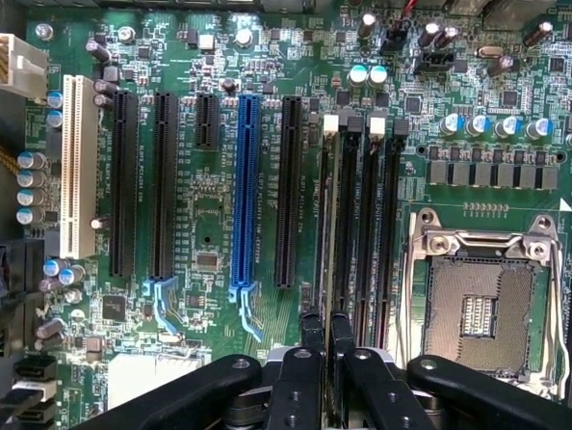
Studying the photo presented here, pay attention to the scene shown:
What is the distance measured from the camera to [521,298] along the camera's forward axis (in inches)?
7.05

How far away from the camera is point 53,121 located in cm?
18.3

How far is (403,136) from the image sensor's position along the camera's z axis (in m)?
0.17

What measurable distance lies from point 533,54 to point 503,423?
17.0 centimetres

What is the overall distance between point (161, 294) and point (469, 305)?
5.79 inches

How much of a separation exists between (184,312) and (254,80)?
0.396 ft

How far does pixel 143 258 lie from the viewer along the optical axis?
0.19 metres

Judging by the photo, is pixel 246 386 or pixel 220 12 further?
pixel 220 12

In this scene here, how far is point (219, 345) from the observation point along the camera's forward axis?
192 mm

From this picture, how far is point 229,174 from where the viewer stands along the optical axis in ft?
0.62

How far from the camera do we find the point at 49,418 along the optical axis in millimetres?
195

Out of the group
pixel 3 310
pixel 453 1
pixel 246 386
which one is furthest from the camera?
pixel 453 1

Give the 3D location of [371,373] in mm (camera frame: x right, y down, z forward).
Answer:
(22, 41, 98)

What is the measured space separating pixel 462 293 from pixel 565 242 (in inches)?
2.18

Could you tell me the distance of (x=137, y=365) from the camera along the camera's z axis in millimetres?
188

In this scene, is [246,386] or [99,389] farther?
[99,389]

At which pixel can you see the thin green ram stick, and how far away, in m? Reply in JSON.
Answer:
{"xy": [323, 261], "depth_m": 0.185}

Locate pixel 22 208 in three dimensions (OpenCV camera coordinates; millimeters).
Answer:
(-128, -3, 185)
